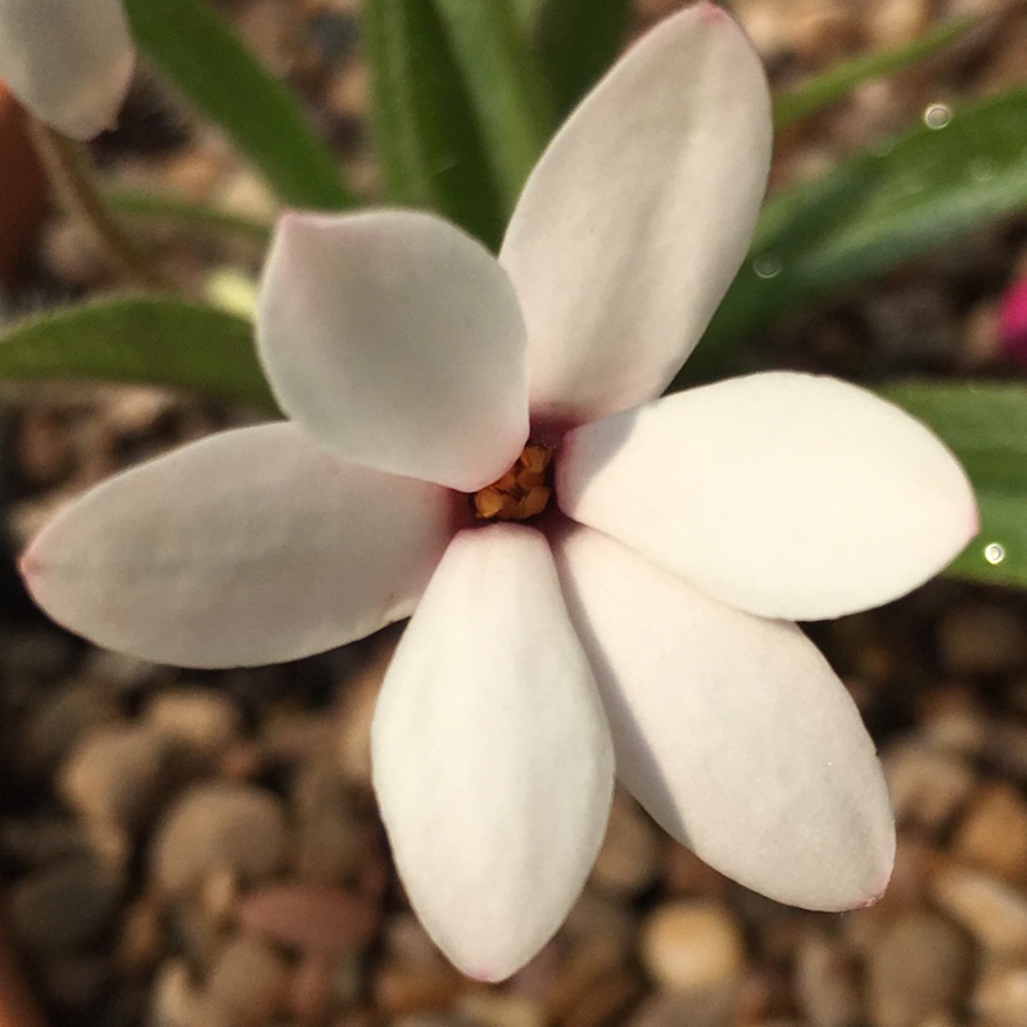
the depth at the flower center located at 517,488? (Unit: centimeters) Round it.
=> Approx. 6 cm
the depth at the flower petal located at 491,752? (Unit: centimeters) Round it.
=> Approx. 5 cm
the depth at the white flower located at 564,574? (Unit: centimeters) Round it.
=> Approx. 5 cm
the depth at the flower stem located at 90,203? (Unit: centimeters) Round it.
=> Approx. 7 cm
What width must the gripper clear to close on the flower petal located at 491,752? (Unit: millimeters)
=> Approx. 7 mm
